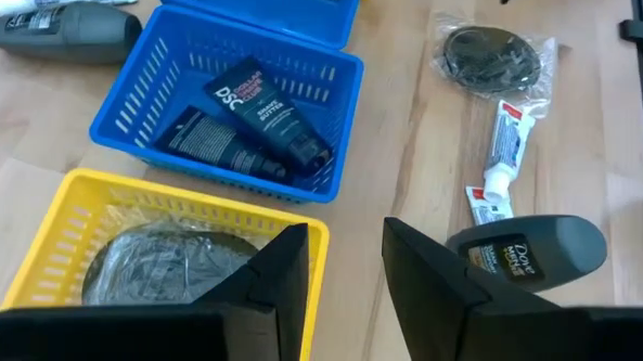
Input: For someone standing opposite the camera and facing it, is the dark grey bottle at (85,31) to their left or right of the small white tube at (514,121)?
Options: right | left
Output: right
Input: Sweeping a ruler's edge bottom-to-top across the picture, which object does it meet first, the small white tube at (514,121) or the dark grey bottle at (85,31)?
Options: the dark grey bottle | the small white tube
Output: the small white tube
Input: If I poke the dark grey bottle at (85,31) on its left side, will it slide toward the centre of the photo?
Options: no | yes
Output: yes
Input: To find the yellow tray at (75,234) in a copy of this photo flipped top-to-bottom, should you look on the left or right?
Options: right | left
Output: left
